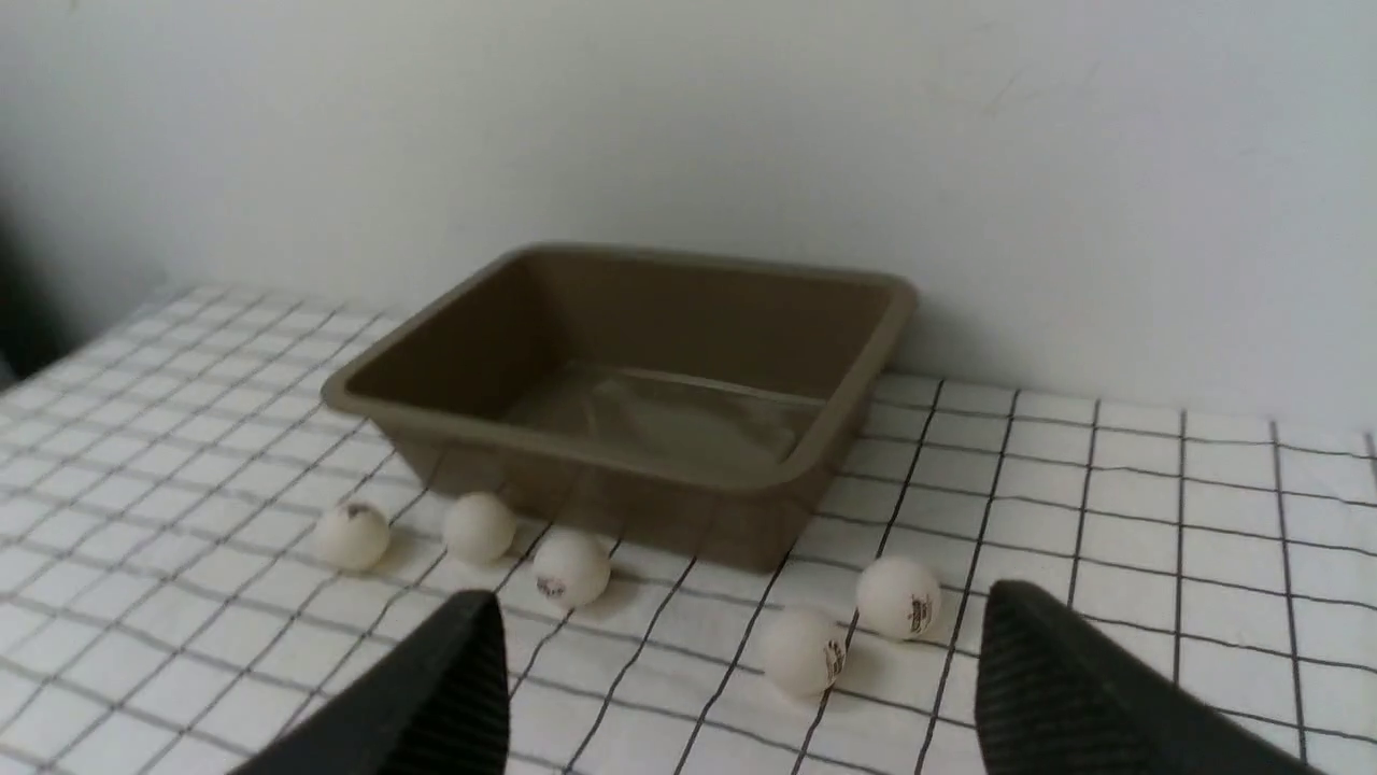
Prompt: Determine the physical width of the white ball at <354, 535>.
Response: 4.5 centimeters

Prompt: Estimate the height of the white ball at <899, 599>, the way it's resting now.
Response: 3.0 centimeters

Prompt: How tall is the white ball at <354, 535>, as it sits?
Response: 4.1 centimeters

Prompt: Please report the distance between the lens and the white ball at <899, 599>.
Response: 46.7 centimeters

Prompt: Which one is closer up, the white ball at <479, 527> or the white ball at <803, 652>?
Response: The white ball at <803, 652>

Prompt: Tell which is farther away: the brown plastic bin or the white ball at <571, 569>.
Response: The brown plastic bin

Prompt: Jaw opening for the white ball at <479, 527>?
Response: 4.0 centimeters

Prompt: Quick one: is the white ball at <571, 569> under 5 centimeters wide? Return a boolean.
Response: True

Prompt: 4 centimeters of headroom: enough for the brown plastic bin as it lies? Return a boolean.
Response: False

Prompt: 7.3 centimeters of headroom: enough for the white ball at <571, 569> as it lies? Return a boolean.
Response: True

